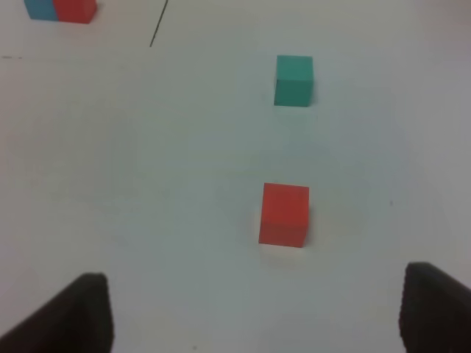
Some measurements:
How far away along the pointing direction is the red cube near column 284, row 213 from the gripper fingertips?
23.6 centimeters

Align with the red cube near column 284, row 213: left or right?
right

